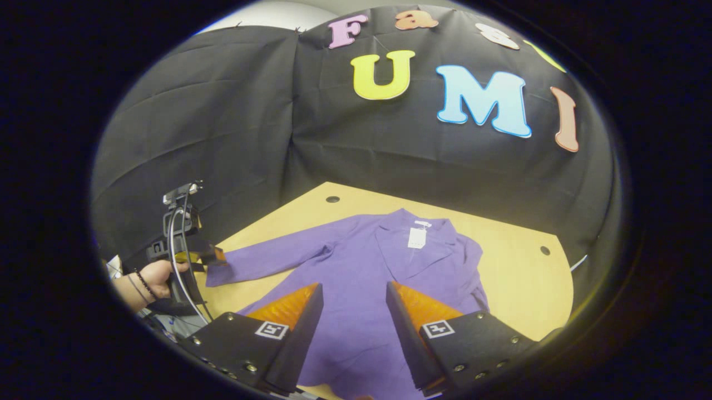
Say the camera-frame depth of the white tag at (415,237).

The white tag at (415,237) sits about 17.9 in away.

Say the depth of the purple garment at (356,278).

The purple garment at (356,278) sits about 13.0 in away.

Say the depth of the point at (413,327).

The point at (413,327) sits about 2.9 in away.

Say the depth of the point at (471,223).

The point at (471,223) sits about 20.6 in away.

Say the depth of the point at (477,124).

The point at (477,124) sits about 17.4 in away.

